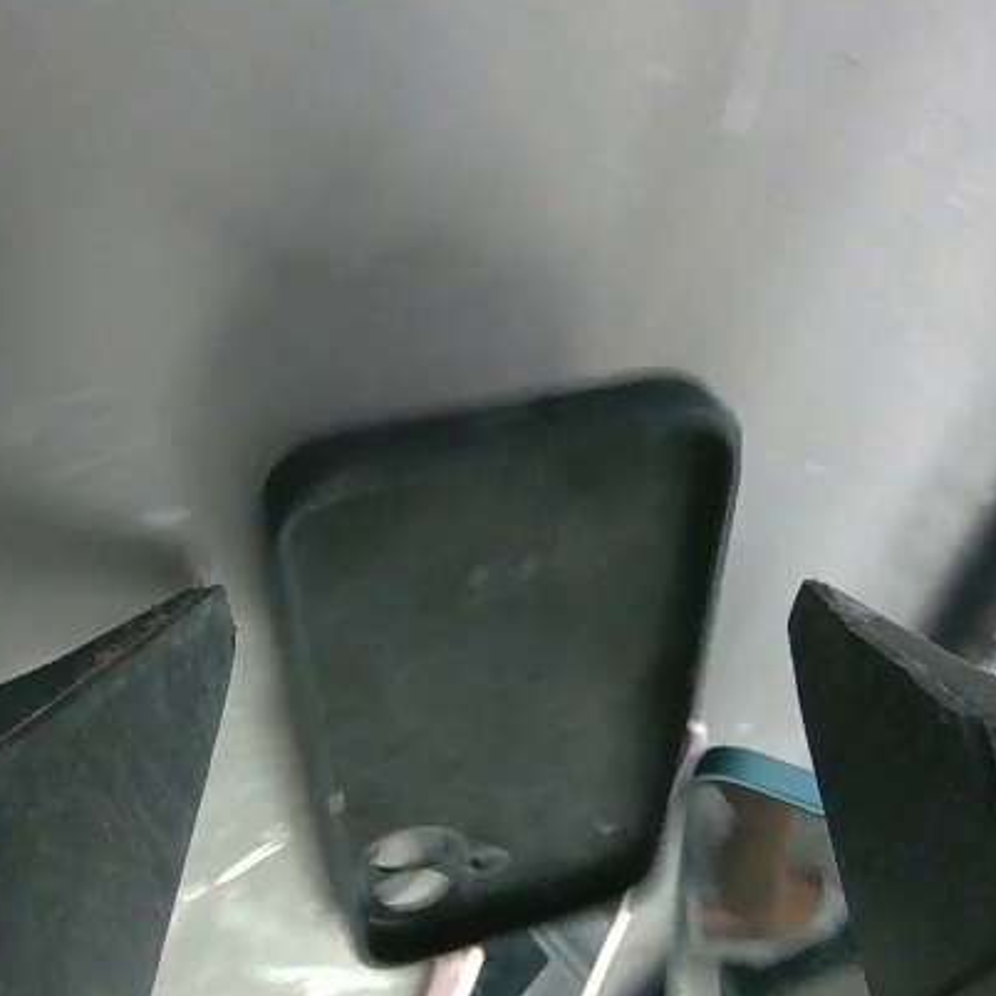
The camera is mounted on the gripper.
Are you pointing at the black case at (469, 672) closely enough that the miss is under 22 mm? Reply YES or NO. NO.
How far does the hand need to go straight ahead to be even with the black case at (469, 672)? Around 15 mm to go.
